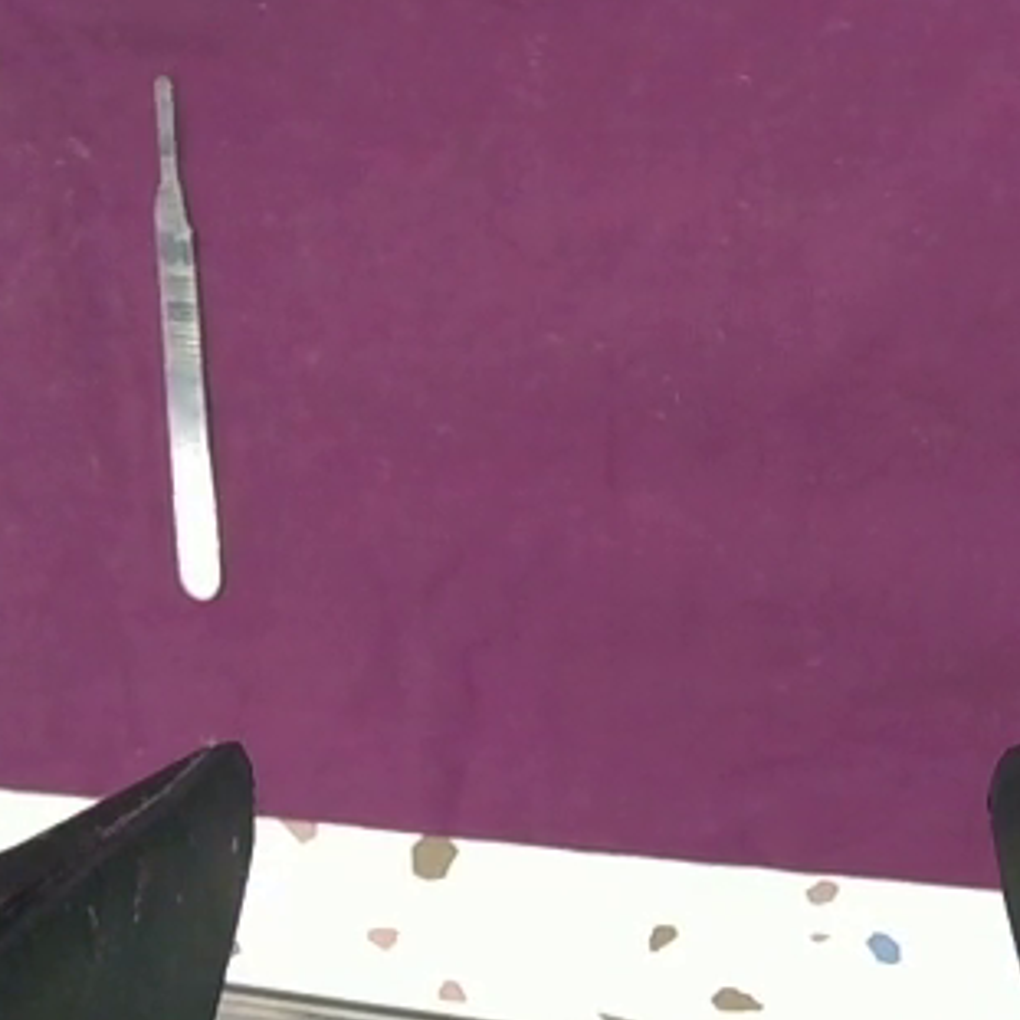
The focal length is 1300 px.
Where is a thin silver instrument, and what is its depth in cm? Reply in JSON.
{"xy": [195, 510], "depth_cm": 32.6}
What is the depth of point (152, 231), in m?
0.307
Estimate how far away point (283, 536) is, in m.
0.322
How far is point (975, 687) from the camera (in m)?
0.290
